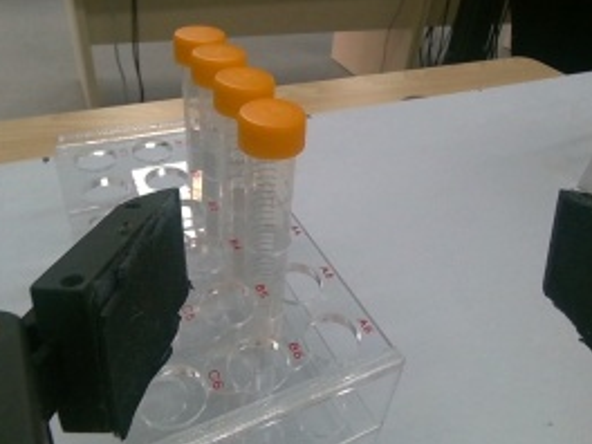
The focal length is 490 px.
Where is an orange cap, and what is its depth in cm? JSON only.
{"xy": [245, 84], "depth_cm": 15.9}
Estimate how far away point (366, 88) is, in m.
0.517
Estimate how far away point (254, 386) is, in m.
0.133
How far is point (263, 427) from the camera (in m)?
0.125
